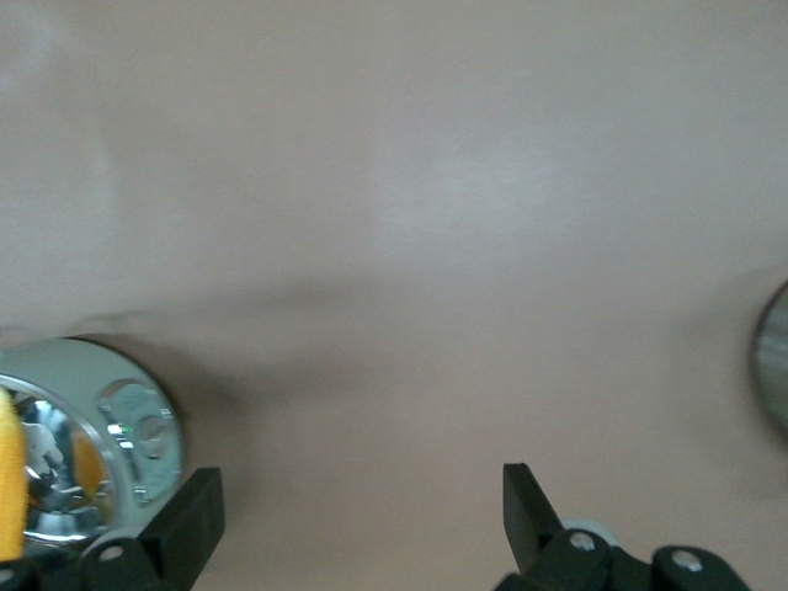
- fingertip distance (the corn at (12, 436)): 40.9 cm
